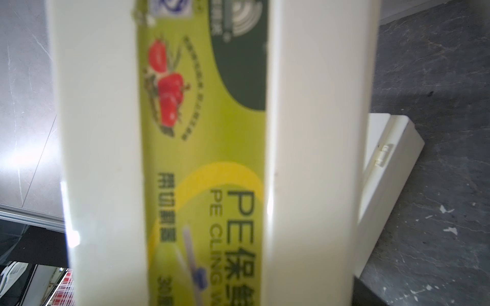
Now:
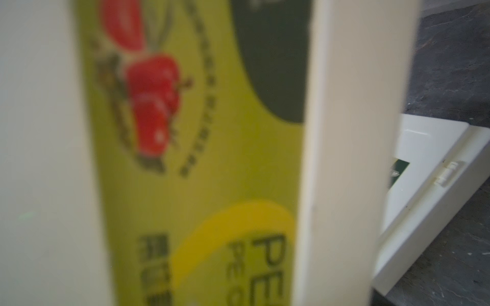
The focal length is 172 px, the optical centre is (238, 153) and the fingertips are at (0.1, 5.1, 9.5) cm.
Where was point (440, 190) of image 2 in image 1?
[380, 170]
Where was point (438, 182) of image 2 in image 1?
[377, 163]
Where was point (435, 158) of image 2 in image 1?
[373, 144]
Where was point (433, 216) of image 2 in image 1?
[381, 192]
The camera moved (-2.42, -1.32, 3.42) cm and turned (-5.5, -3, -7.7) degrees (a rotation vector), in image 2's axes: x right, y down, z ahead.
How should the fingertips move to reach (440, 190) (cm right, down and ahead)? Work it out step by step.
Same point in image 1: (380, 170)
Lens distortion: small
Corrected for the turn = (380, 170) rotated by (5.5, 3, 7.7) degrees = (392, 174)
Disparity in x = 392 - 440 = -48 px
Pixels from centre = 392 - 238 = 154 px
Depth = (focal length * move right - pixels from centre * move ahead) / disparity = (172 * (-2.42) - 154 * 3.42) / (-48) = (-416.24 - 526.68) / (-48) = -942.92 / (-48) = 19.6 cm
Right of the camera ≈ 23.1 cm
Down from the camera ≈ 4.0 cm
From the fingertips = (right, down, depth) - fingertips = (23.1, 4.0, 19.6) - (0.1, 5.1, 9.5) = (23.0, -1.1, 10.1) cm
Between the fingers? no
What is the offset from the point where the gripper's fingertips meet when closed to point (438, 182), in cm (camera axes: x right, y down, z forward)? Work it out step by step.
Same point in image 1: (377, 163)
Lens distortion: small
Corrected for the turn = (377, 163) rotated by (5.5, 3, 7.7) degrees = (390, 166)
Disparity in x = 390 - 438 = -48 px
Pixels from centre = 390 - 238 = 152 px
Depth = (focal length * move right - pixels from centre * move ahead) / disparity = (172 * (-2.42) - 152 * 3.42) / (-48) = (-416.24 - 519.84) / (-48) = -936.08 / (-48) = 19.5 cm
Right of the camera ≈ 22.8 cm
Down from the camera ≈ 3.1 cm
From the fingertips = (right, down, depth) - fingertips = (22.8, 3.1, 19.5) - (0.1, 5.1, 9.5) = (22.7, -2.0, 10.0) cm
Between the fingers? no
